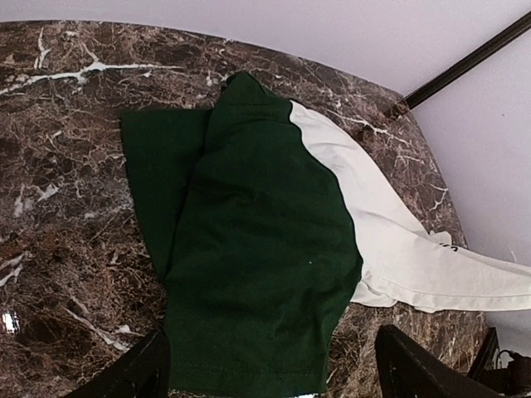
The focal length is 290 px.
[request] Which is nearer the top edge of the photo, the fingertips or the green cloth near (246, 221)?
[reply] the green cloth near (246, 221)
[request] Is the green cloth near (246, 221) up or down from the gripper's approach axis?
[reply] down
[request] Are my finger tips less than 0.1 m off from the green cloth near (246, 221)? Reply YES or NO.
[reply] NO
